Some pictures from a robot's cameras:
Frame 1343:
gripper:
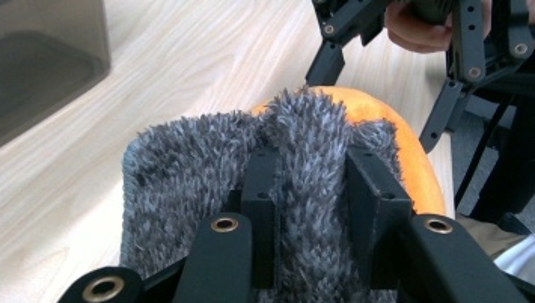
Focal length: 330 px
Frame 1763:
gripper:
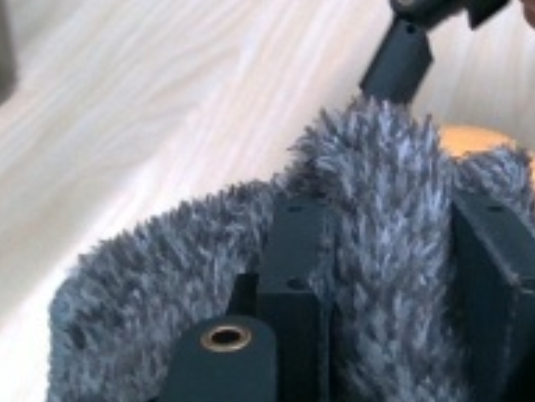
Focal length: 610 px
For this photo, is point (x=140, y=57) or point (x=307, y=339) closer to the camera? point (x=307, y=339)
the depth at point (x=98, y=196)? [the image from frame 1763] around 28.2 cm
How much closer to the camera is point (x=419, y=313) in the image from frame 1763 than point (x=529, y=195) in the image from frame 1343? 35.8 cm
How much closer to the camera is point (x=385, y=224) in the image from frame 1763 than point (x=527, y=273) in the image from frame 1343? 19.6 cm
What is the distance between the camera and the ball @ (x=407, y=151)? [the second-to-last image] around 14.1 cm
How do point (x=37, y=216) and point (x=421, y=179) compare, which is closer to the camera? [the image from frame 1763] point (x=421, y=179)
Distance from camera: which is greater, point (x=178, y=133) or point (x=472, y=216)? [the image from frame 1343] point (x=472, y=216)
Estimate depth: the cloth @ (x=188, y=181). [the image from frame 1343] around 10.9 cm
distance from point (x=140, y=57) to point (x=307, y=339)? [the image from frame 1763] around 30.2 cm
